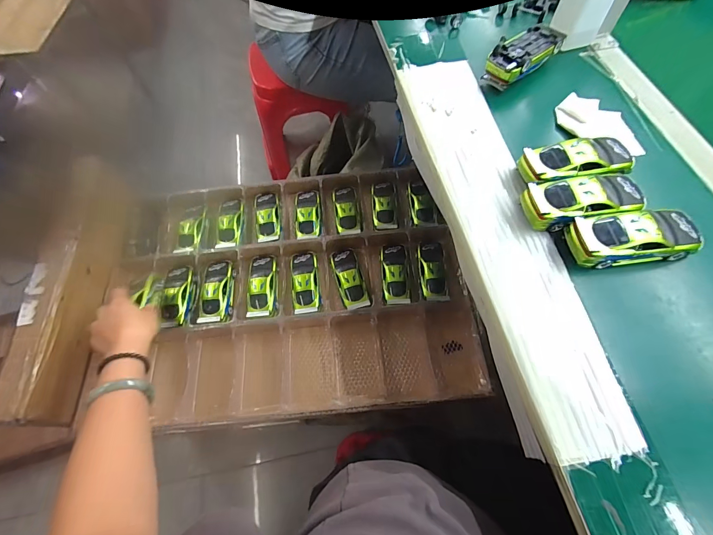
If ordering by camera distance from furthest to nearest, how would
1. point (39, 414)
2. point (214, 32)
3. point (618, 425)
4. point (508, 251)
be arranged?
point (214, 32) → point (39, 414) → point (508, 251) → point (618, 425)

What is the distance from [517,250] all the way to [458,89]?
280mm

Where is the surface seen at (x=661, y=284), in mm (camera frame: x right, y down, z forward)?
(515, 28, 562)

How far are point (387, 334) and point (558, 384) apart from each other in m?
0.304

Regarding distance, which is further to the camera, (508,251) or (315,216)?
(315,216)

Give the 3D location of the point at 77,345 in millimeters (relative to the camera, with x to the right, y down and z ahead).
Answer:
(-440, 124, 518)

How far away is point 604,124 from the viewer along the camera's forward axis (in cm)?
45.4

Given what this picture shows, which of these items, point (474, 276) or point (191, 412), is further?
point (191, 412)

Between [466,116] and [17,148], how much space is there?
1.927m

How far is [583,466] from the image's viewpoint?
0.285 metres

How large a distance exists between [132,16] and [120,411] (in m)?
2.240

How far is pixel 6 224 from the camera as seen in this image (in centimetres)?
126.1

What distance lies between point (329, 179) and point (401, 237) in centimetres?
20.1

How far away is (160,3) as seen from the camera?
1.856 meters

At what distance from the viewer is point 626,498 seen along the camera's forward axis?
274mm

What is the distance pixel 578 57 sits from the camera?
1.713 feet

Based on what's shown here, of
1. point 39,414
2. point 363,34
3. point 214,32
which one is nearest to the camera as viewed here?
point 39,414

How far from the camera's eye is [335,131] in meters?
1.000

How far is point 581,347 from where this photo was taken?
32.2cm

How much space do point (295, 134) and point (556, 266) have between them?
1.371m

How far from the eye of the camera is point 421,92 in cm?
50.0

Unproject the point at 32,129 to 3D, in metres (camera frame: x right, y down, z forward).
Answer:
(-1.424, -0.608, 1.446)

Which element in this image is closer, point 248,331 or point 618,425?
point 618,425
